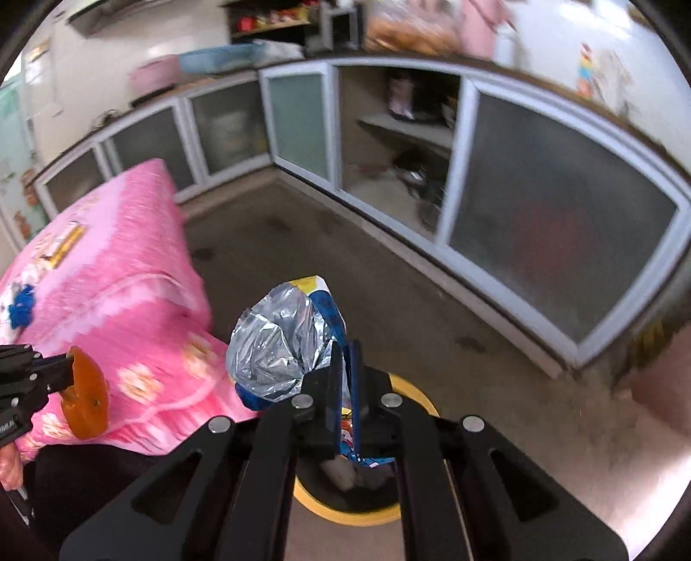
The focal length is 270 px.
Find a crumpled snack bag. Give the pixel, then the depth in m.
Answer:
(281, 346), 0.128 m

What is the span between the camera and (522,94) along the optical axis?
35.3 cm

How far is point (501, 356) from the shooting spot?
28.35 inches

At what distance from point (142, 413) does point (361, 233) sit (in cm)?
105.0

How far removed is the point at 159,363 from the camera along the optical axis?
21.5cm

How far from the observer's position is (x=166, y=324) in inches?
9.18

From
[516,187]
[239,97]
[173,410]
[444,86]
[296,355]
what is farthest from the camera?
[239,97]

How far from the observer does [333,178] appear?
1.093 meters

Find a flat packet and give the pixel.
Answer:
(65, 244)

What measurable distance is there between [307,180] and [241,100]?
629mm

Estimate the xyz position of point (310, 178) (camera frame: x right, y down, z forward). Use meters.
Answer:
(-0.169, -0.501, 1.231)

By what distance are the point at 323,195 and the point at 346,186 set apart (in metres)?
0.176

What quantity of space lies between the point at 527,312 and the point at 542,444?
0.412 m

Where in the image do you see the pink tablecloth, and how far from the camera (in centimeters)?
(126, 276), 25.3 centimeters

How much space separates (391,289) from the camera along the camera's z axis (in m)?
0.928

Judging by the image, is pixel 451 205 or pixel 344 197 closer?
pixel 451 205

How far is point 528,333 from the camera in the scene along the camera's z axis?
64.5 cm

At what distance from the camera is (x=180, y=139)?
3.400 feet

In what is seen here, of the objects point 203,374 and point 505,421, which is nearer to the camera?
point 203,374

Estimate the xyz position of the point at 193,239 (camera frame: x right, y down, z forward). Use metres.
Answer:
(-0.772, -0.206, 1.188)
